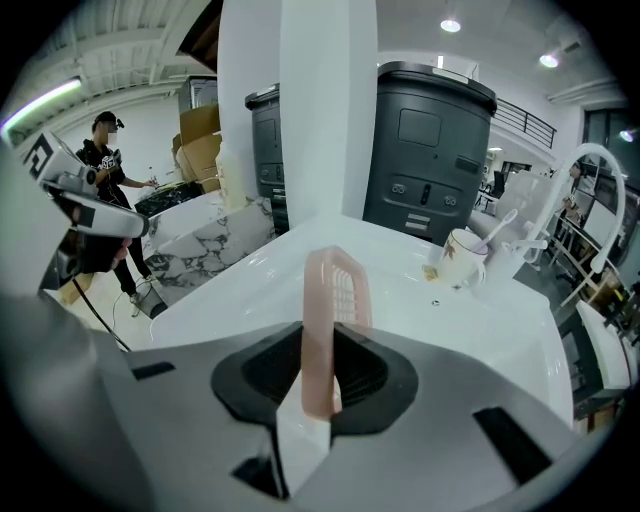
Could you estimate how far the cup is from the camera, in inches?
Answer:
8.1 inches
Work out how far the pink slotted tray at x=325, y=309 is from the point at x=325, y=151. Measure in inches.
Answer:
15.1 inches
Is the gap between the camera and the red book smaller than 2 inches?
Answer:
I can't spot any red book.
